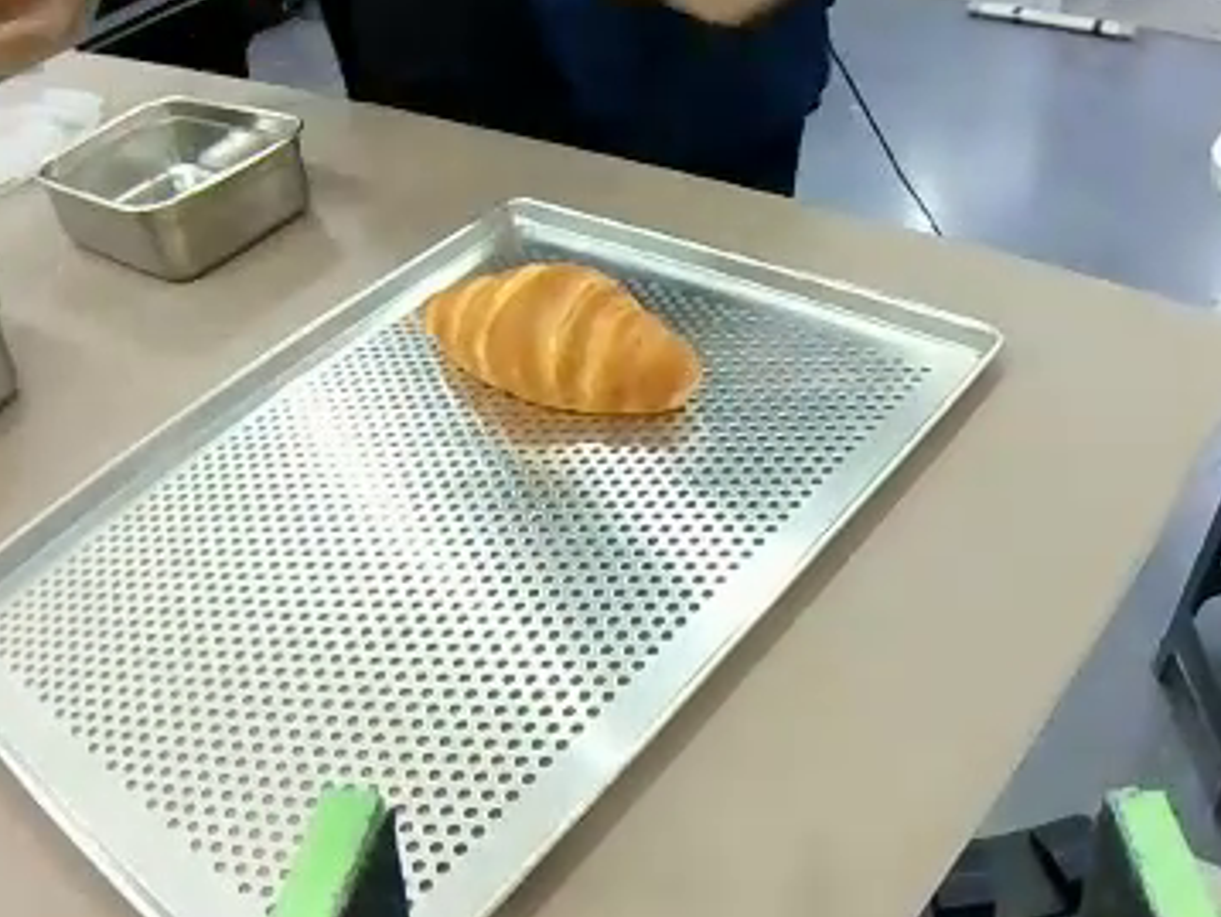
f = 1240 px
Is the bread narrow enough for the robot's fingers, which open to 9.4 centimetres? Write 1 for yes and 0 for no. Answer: 1
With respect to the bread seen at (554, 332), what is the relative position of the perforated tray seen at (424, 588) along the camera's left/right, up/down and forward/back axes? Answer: Left 4 centimetres; down 10 centimetres; back 6 centimetres.
